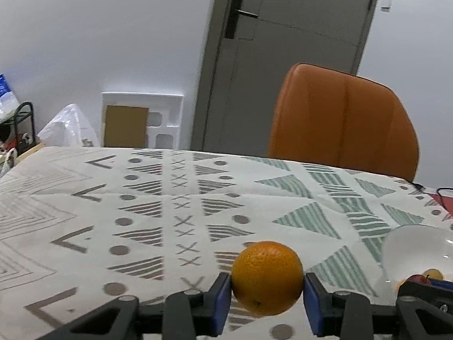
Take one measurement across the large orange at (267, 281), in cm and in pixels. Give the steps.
Actual size ≈ 3.8 cm
Endpoints: (267, 241), (267, 315)
Apparent size = 315 - 241 = 74 px
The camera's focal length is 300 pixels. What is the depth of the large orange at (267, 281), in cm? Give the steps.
Distance = focal length × actual size / apparent size = 300 × 3.8 / 74 = 15.4 cm
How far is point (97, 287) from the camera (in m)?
0.200
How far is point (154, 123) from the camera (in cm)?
151.1
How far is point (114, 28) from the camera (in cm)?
119.2
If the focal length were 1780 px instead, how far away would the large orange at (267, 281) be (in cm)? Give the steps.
Distance = focal length × actual size / apparent size = 1780 × 3.8 / 74 = 91.4 cm
